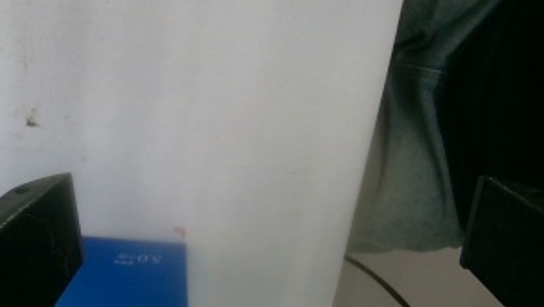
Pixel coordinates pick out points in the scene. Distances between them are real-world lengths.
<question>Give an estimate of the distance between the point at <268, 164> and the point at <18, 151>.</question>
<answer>7 in or so.</answer>
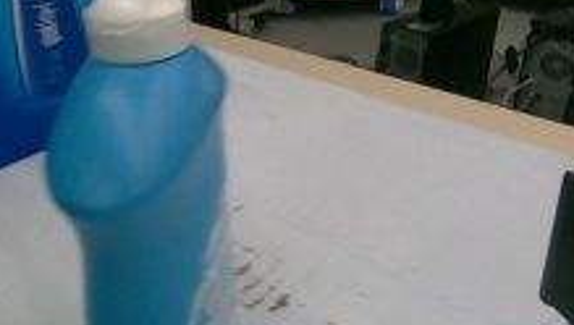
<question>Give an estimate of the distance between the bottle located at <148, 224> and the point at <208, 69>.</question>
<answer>2 in or so.</answer>
